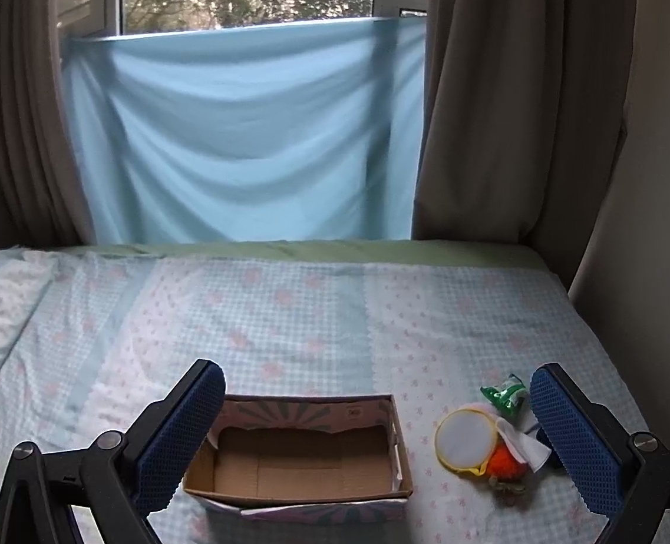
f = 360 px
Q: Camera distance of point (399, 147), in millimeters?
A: 1099 millimeters
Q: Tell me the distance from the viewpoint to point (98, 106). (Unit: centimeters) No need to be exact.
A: 98 centimeters
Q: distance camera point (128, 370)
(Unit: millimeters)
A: 686 millimeters
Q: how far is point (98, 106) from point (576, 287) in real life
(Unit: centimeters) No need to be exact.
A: 176 centimeters
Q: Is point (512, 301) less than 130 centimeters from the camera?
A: yes
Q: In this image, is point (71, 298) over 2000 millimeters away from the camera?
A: no
